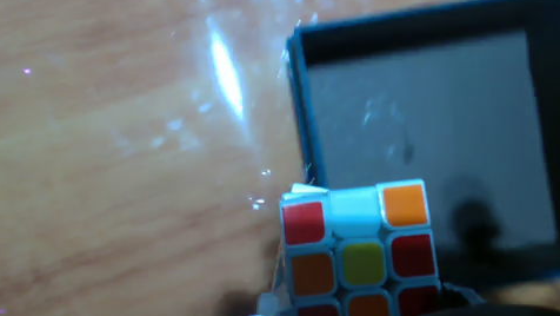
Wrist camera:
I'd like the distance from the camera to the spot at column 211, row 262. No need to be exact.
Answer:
Its depth is about 34 centimeters.
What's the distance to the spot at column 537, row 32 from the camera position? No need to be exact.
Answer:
Close to 33 centimeters.
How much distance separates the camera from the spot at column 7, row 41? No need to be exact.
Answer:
Estimated at 33 centimeters.
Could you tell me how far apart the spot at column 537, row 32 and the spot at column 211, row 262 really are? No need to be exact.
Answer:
24 centimeters or so.
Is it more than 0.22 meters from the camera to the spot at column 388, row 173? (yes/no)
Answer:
yes
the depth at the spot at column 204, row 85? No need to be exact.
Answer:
Maybe 33 centimeters.
